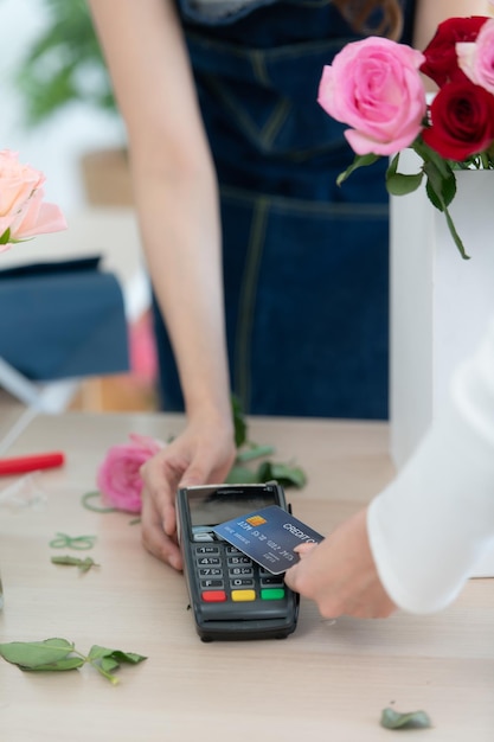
Would you mind estimating how wide the green leaf seen at [111, 660] is? Round it.
Answer:
2 cm
Estimate how far from the lens the credit card seen at [269, 537] is. Round it.
Answer:
125 cm
Estimate the pink rose seen at [376, 95]'s real width, not how big it looks in the image. Round it.
Answer:
8 cm
The red rose seen at [447, 49] is how far from the camera? Round it.
Answer:
118 cm
what depth is the pink rose seen at [376, 95] at
Round it.
Answer:
116 cm
